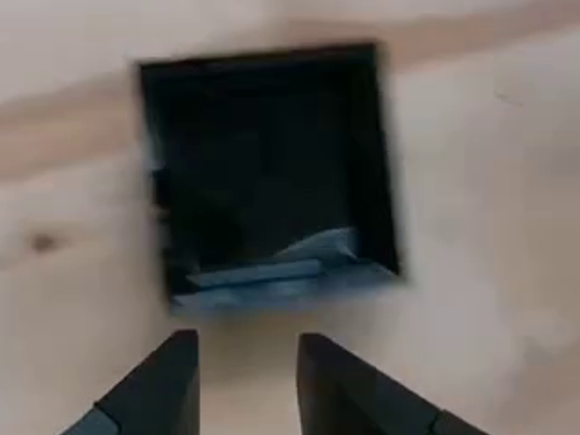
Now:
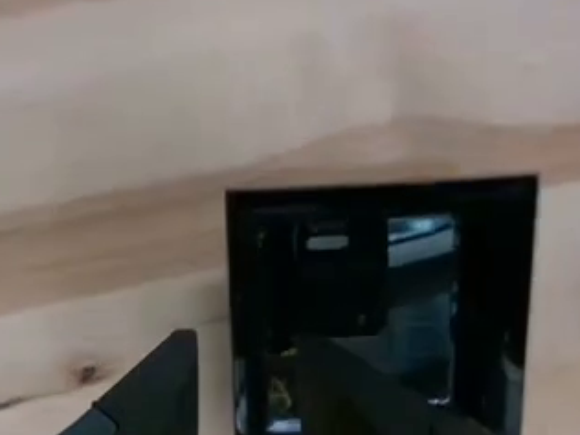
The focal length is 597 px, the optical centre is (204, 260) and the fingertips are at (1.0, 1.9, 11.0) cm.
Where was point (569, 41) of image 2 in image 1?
out of view
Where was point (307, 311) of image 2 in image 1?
[213, 172]
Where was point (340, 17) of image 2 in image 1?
out of view
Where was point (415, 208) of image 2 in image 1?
[292, 72]
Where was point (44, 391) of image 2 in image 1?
[8, 259]
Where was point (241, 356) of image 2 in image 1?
[165, 222]
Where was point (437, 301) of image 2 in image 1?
[324, 159]
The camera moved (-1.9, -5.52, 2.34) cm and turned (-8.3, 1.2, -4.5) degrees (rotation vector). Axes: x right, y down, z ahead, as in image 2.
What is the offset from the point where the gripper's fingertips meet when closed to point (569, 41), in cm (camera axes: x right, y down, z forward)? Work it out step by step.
Same point in image 1: out of view, so can't triangulate
Estimated depth ≈ 12.7 cm
Right of the camera = (x - centre x) * depth / focal length = (569 - 204) * 12.7 / 597 = 7.8 cm
Down from the camera = (y - centre y) * depth / focal length = (41 - 260) * 12.7 / 597 = -4.7 cm
Offset = (right, down, depth) - fingertips = (7.8, -4.7, 12.7) - (1.0, 1.9, 11.0) = (6.8, -6.6, 1.7) cm
Is that point where the fingertips would close? no
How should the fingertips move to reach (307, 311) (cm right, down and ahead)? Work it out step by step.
Same point in image 1: (213, 172)
Lens distortion: small
With the camera's turn undone = (213, 172) rotated by (8.3, -1.2, 4.5) degrees = (211, 82)
Parallax in y = 82 - 311 = -229 px
Pixels from centre = 82 - 260 = -178 px
Depth = (focal length * move down - pixels from centre * move ahead) / parallax = (597 * (-5.52) - (-178) * 2.34) / (-229) = (-3295.44 - (-416.52)) / (-229) = -2878.92 / (-229) = 12.6 cm
Right of the camera = (x - centre x) * depth / focal length = (307 - 204) * 12.6 / 597 = 2.2 cm
Down from the camera = (y - centre y) * depth / focal length = (311 - 260) * 12.6 / 597 = 1.1 cm
Offset = (right, down, depth) - fingertips = (2.2, 1.1, 12.6) - (1.0, 1.9, 11.0) = (1.2, -0.8, 1.6) cm
Is that point where the fingertips would close? no
